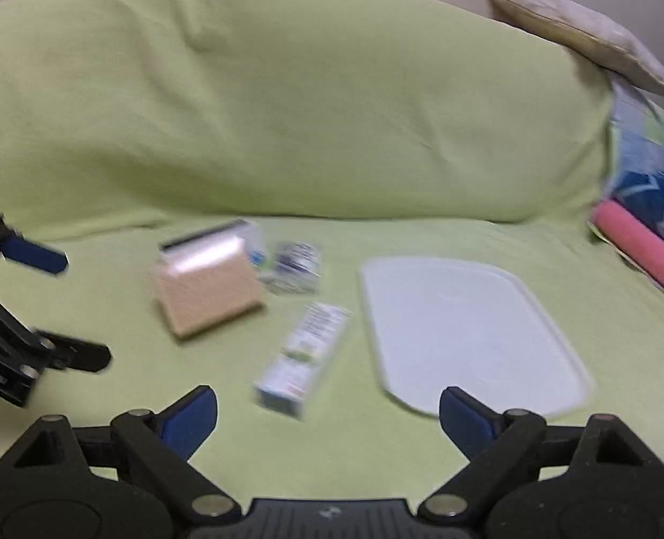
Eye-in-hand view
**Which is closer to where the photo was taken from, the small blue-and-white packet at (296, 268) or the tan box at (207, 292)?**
The tan box is closer.

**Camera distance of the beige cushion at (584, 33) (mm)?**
Close to 671 millimeters.

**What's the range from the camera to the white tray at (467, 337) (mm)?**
About 424 millimeters from the camera.

